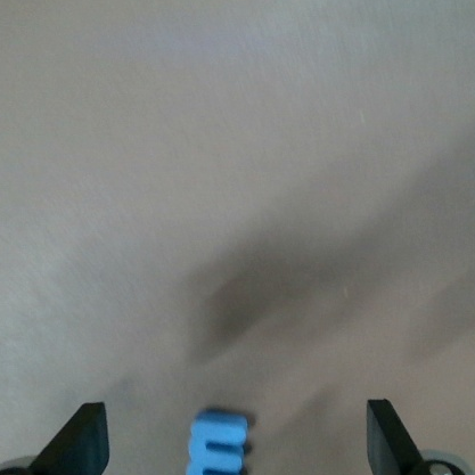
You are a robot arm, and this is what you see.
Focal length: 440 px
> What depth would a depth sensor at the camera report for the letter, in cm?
18.9
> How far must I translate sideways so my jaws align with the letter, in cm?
1.1 left
